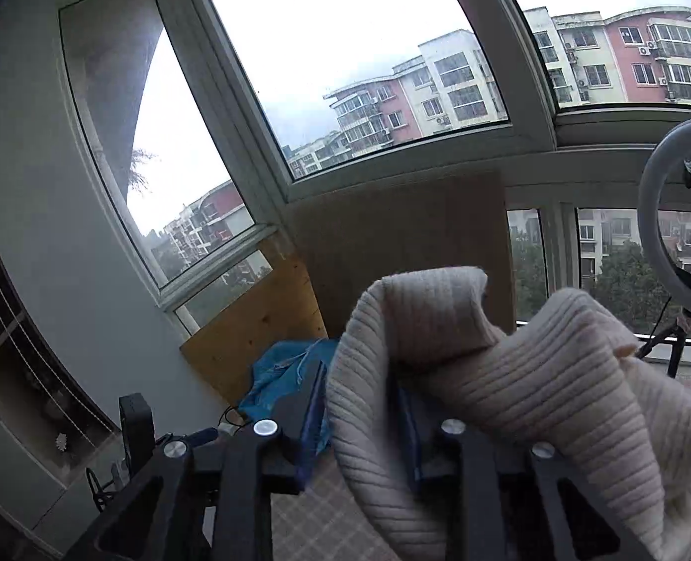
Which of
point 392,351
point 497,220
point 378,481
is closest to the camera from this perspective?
point 378,481

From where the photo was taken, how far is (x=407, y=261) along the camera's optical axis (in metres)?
0.557

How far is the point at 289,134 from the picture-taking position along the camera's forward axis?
0.700 meters

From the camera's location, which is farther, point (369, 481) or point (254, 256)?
point (254, 256)

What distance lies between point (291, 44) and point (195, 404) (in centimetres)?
92.2

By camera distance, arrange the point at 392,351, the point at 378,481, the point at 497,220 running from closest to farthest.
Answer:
the point at 378,481 < the point at 392,351 < the point at 497,220

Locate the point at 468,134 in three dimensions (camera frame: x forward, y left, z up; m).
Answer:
(0.418, -0.194, 0.235)

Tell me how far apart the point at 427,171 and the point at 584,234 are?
326mm

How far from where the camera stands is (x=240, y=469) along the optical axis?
0.202 ft

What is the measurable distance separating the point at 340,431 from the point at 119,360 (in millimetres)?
732

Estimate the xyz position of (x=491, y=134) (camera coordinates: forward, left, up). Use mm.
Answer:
(394, -222, 228)

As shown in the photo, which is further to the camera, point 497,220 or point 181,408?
point 181,408

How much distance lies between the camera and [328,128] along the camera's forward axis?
0.632 metres

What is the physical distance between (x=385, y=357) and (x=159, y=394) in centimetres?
75.9

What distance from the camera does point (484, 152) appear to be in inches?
16.61

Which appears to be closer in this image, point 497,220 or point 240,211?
point 497,220

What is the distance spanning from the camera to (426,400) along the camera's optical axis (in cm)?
9.0

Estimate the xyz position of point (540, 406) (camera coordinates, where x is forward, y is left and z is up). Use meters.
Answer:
(0.073, -0.059, -0.038)

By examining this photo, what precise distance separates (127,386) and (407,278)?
767mm

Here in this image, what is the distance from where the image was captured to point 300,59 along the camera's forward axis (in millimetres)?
552

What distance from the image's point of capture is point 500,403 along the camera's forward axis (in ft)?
0.273

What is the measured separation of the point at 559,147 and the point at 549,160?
1.08 inches

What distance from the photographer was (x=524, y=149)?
375mm
